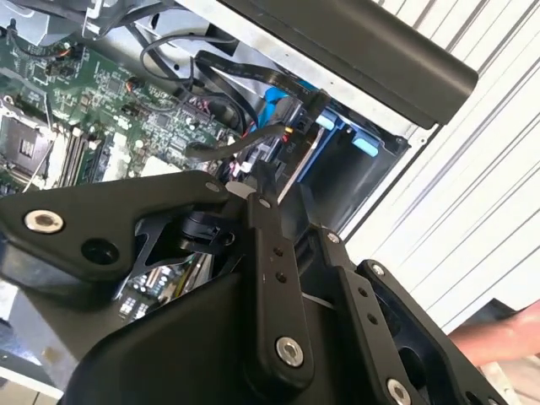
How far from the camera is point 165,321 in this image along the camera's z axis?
67 mm

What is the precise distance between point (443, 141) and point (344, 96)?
21.9cm

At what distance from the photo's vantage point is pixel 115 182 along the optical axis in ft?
0.293

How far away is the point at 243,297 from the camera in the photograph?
8.2 centimetres

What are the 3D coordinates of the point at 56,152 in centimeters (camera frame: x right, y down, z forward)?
(-24.8, -5.7, 38.6)

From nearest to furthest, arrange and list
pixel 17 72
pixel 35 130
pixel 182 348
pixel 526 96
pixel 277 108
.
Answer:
pixel 182 348 → pixel 277 108 → pixel 526 96 → pixel 17 72 → pixel 35 130

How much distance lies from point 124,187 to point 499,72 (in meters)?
0.360

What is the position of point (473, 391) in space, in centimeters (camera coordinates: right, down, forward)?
(4.9, 4.6, 7.9)

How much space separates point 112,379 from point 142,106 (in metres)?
0.343

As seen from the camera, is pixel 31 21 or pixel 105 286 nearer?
pixel 105 286

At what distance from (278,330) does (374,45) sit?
15.5 cm

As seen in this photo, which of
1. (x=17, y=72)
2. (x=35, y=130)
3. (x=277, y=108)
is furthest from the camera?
(x=35, y=130)

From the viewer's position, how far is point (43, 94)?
359mm

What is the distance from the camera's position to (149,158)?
1.220 feet

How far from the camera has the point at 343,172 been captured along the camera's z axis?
29.5 cm

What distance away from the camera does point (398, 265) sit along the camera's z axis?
0.427 m

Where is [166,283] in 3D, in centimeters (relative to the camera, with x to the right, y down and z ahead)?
(-13.9, 11.3, 45.4)

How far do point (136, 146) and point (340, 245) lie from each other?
31.5cm

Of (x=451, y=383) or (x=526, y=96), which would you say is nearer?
(x=451, y=383)

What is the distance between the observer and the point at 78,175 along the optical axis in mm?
372

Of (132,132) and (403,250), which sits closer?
(132,132)

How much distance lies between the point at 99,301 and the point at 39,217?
21 millimetres

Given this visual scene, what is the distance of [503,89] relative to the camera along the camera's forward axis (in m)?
0.318
